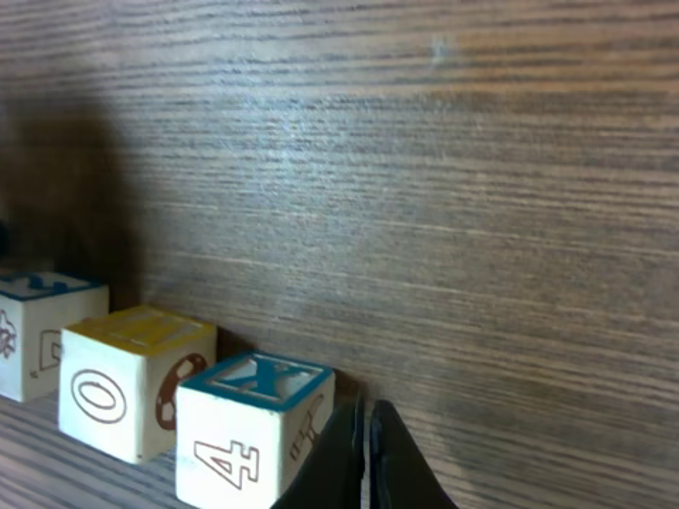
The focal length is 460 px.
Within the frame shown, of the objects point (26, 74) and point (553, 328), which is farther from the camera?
point (26, 74)

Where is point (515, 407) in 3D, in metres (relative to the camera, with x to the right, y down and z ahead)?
(0.042, 0.037, 0.108)

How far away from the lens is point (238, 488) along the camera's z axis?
10.6 centimetres

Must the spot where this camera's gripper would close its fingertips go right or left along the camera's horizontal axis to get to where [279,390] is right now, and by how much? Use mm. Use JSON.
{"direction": "left", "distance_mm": 20}

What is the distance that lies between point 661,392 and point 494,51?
0.274 feet

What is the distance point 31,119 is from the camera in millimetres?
163

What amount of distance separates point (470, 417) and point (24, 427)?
0.565ft

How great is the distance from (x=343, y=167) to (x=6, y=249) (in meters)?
0.134

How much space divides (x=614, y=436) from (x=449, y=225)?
6.1 centimetres

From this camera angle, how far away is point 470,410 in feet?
0.368

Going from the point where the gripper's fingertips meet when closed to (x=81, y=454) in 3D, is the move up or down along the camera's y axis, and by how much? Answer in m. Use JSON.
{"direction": "down", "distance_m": 0.039}

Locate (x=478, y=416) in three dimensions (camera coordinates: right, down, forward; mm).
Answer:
(35, 40, 111)

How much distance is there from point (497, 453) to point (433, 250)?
52 millimetres

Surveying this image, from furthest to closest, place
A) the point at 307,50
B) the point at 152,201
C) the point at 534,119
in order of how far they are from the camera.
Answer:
1. the point at 152,201
2. the point at 307,50
3. the point at 534,119

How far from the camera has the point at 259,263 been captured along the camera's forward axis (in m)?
0.132

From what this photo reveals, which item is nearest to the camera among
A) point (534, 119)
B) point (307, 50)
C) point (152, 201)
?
point (534, 119)

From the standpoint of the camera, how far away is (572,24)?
0.094 metres

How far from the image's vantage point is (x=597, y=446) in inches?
3.97

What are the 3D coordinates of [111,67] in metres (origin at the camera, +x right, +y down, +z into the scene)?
(-0.071, -0.059, 0.146)

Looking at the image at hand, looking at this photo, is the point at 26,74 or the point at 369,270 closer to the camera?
the point at 369,270

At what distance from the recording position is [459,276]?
0.360ft

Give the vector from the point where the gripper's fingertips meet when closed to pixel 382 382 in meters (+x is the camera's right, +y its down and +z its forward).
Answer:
(0.006, -0.001, 0.026)

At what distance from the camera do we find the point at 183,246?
0.142m

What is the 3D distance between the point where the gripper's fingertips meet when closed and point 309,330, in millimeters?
38

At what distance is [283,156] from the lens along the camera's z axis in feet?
0.411

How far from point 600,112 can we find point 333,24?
6.7cm

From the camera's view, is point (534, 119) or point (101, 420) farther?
point (101, 420)
